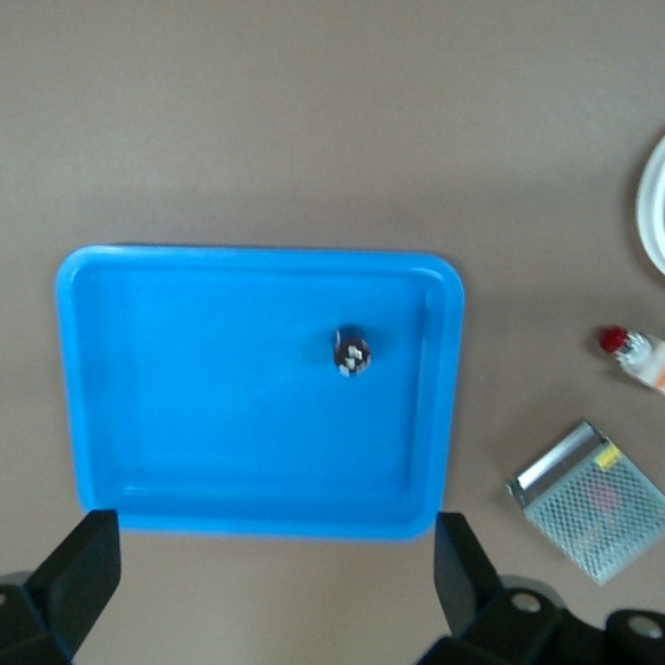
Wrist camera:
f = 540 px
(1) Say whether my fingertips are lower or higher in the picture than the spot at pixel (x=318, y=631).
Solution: higher
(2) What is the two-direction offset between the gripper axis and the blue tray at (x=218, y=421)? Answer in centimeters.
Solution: left 7.4 cm / down 4.2 cm
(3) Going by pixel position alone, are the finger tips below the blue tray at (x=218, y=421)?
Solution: yes
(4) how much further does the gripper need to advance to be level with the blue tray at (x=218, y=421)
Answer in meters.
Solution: 0.321 m
